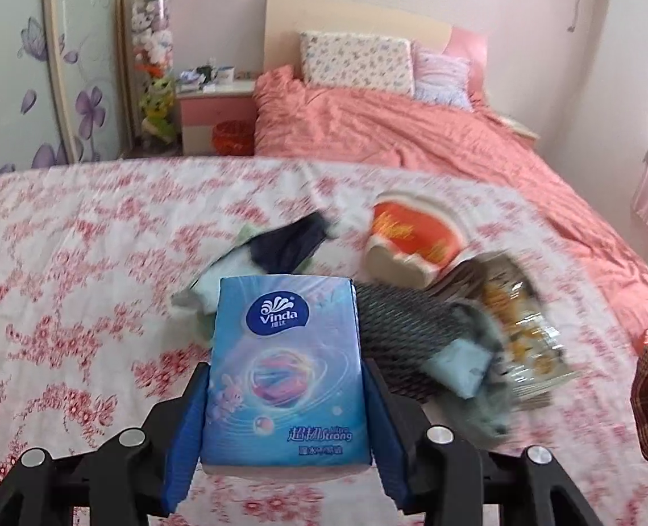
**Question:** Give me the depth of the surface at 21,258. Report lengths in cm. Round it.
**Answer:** The camera sees the surface at 21,258 at a depth of 24 cm.

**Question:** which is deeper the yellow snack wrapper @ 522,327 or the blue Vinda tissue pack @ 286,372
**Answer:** Of the yellow snack wrapper @ 522,327 and the blue Vinda tissue pack @ 286,372, the more remote from the camera is the yellow snack wrapper.

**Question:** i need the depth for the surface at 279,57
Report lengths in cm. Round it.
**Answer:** From the viewpoint of this photo, the surface at 279,57 is 182 cm away.

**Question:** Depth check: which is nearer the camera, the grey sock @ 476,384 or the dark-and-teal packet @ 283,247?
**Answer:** The grey sock @ 476,384 and the dark-and-teal packet @ 283,247 differ in depth, and the closer of them is the grey sock.

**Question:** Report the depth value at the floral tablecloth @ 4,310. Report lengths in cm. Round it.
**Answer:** The floral tablecloth @ 4,310 appears at a camera distance of 19 cm.

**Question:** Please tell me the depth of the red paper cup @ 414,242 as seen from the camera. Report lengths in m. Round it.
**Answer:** The red paper cup @ 414,242 appears at a camera distance of 0.27 m.

